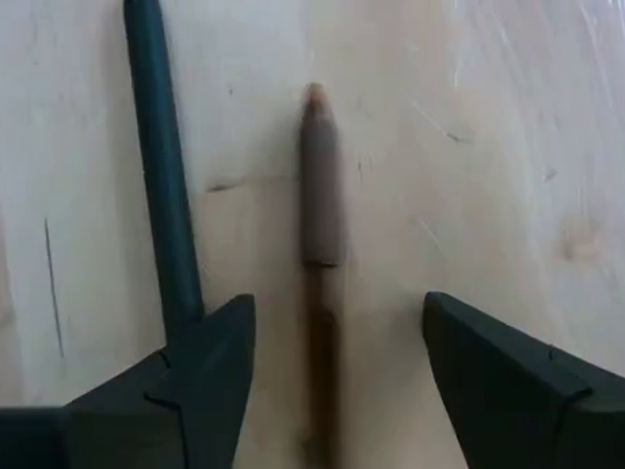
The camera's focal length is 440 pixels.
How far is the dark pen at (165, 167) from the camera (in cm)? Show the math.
True size ≈ 1.0 cm
Endpoints: (144, 171), (183, 165)
Size in the image = √((183 − 144)² + (171 − 165)²) = 39 px
Depth = focal length × true size / size in the image = 440 × 1.0 / 39 = 11.3 cm
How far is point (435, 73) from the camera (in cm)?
12.0
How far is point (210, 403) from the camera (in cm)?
6.9
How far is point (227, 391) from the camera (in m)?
0.079
